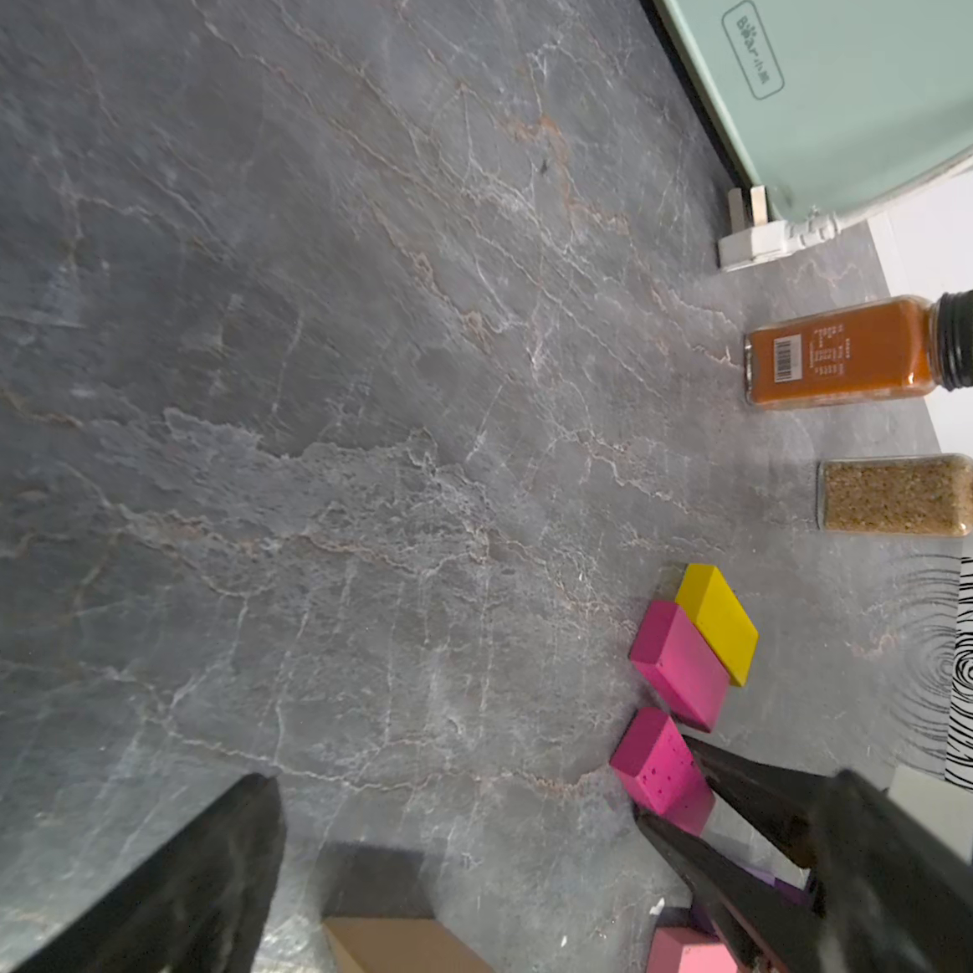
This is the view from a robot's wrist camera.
> How far does the TCP still need to travel forward to reach the level of the yellow brick in cm?
14.7cm
> sideways move needed to align with the yellow brick in cm?
right: 7.7cm
